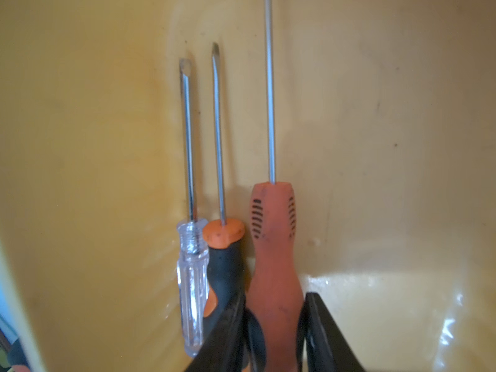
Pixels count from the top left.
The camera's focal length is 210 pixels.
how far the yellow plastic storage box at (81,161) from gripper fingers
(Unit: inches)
3.6
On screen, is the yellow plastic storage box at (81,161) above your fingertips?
Yes.
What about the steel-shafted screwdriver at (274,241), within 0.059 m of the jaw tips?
Yes.
